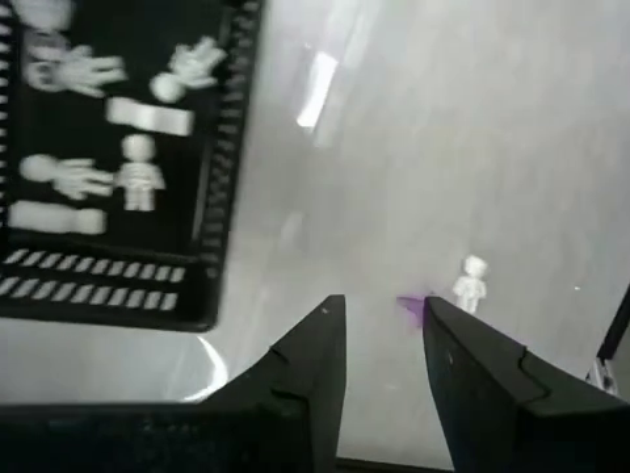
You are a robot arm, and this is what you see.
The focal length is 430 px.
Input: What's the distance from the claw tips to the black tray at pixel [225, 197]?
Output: Approx. 9.4 cm
